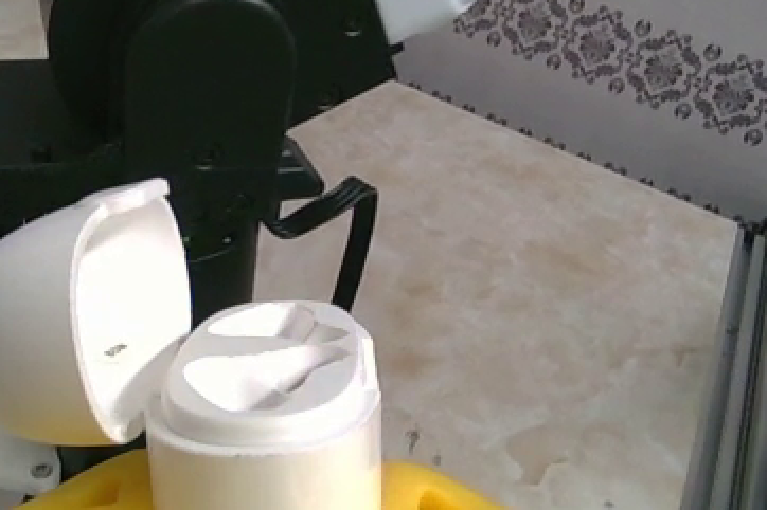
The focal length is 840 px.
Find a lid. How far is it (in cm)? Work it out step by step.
Location: (75, 305)
Edge pixels: (49, 215), (107, 443)
Size in pixels = √((107 − 49)² + (443 − 215)²) = 235 px
Actual size ≈ 2.1 cm
Distance = focal length × actual size ÷ size in pixels = 840 × 2.1 ÷ 235 = 7.5 cm
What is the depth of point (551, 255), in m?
0.58
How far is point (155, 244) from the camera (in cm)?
9.3
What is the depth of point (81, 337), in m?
0.07
